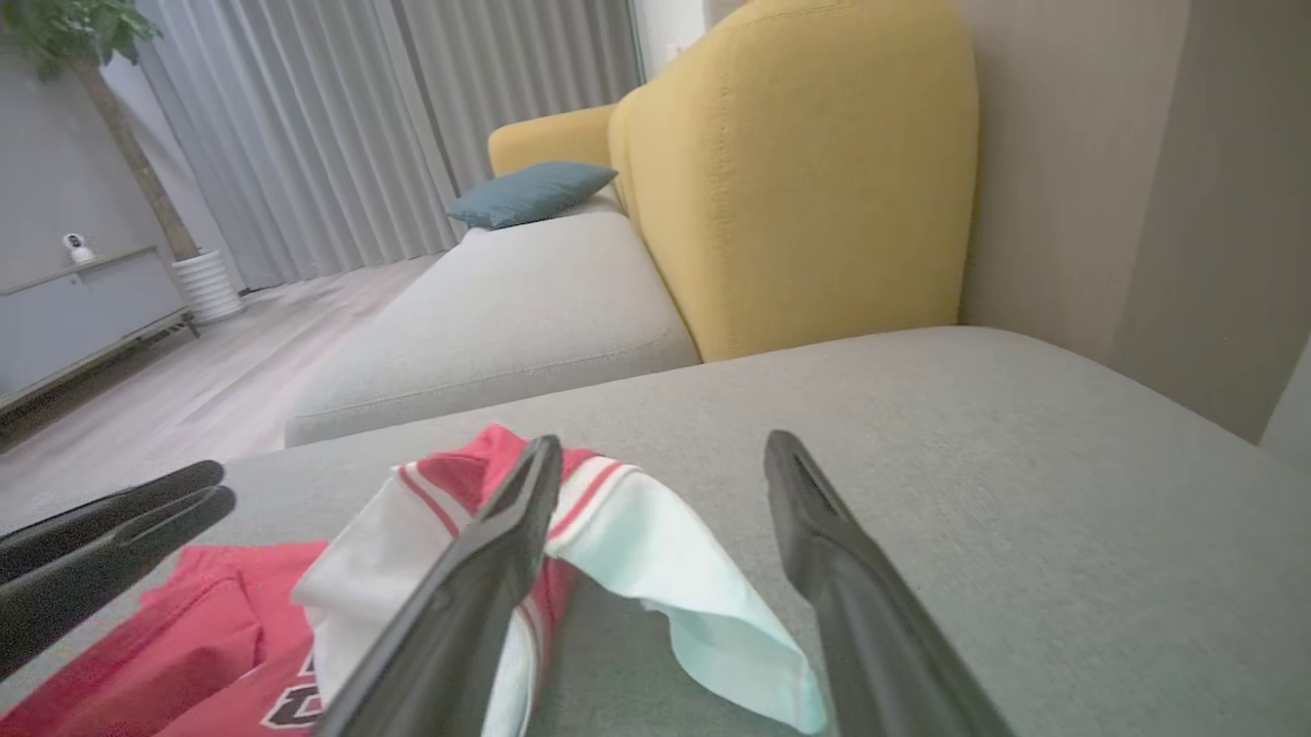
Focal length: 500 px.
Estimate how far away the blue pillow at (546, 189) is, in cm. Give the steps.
Real span ≈ 54.6 cm
Endpoints: (460, 220), (608, 168)
Apparent span = √((608 - 460)² + (220 - 168)²) = 157 px
Distance = focal length × real span / apparent span = 500 × 54.6 / 157 = 173.9 cm
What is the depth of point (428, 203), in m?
3.490
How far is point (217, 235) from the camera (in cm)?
336.2
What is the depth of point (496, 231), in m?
1.553
